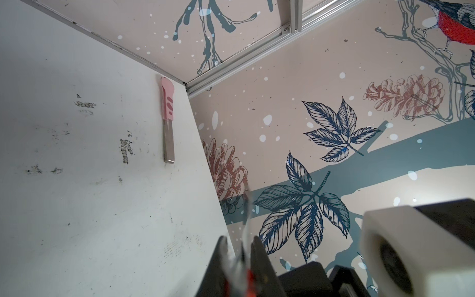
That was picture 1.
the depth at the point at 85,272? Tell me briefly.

That's 22.2 centimetres.

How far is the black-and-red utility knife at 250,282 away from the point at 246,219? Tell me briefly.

Somewhere around 58.3 centimetres.

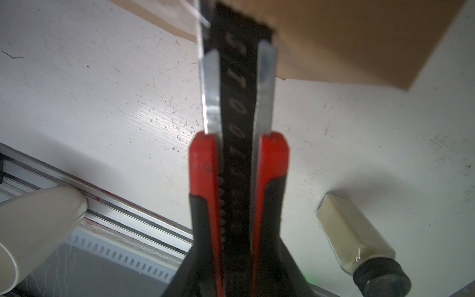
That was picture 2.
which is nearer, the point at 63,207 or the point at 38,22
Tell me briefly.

The point at 38,22 is closest.

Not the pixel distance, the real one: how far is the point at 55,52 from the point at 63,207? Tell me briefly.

It comes to 18.4 centimetres.

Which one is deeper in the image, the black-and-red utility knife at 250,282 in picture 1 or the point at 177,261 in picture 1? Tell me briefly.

Probably the point at 177,261 in picture 1.

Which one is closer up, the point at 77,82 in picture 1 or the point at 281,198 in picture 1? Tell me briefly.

The point at 77,82 in picture 1 sits closer.

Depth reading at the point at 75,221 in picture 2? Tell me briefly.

24.8 centimetres.

